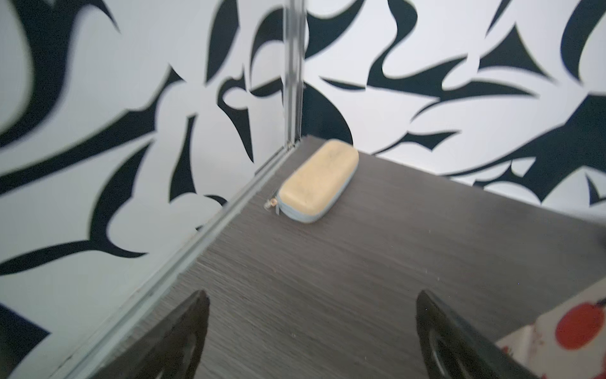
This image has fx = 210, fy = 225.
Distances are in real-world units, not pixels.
The distance separating the point at (84, 23) and the point at (112, 299) is roughly 10.6 inches.
The camera's distance to the point at (84, 23) comes out to 6.8 inches.
Along the camera's viewing axis, the point at (245, 23) is 12.5 inches out.
